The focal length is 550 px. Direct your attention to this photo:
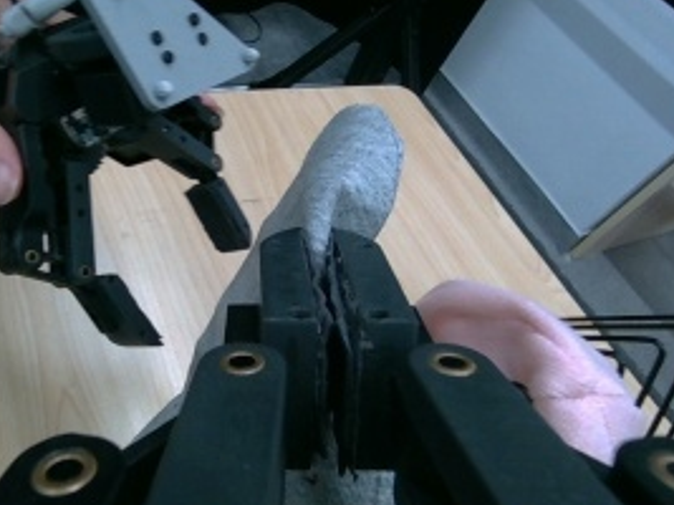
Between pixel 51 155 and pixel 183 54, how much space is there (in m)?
0.070

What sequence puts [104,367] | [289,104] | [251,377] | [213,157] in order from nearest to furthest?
[251,377]
[213,157]
[104,367]
[289,104]

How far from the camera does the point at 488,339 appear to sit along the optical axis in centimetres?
26.5

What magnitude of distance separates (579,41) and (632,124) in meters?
0.255

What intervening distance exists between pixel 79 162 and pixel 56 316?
18.6 centimetres

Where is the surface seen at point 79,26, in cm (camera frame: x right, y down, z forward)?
(-9.7, -8.6, 19.5)

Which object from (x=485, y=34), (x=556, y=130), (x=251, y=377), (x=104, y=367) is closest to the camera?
(x=251, y=377)

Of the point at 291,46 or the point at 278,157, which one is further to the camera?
the point at 291,46

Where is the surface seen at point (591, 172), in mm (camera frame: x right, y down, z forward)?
(656, -209, 1512)

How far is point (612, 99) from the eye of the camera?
1.433 m

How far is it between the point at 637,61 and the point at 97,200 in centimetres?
135.8

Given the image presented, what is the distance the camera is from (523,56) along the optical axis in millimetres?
1596

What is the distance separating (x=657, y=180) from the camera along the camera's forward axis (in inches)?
55.10

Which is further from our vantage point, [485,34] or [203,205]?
[485,34]

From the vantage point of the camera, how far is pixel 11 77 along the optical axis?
0.633 ft

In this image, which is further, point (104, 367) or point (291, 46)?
point (291, 46)

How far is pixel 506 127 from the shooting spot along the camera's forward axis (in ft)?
5.572

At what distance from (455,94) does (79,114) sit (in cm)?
172.9

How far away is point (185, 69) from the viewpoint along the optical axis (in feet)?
0.629

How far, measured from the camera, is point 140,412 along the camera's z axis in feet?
1.124

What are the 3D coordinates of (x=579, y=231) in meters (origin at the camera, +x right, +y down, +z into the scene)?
(0.649, -0.060, 1.575)

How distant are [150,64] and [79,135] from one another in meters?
0.053

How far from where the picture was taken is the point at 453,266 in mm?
532
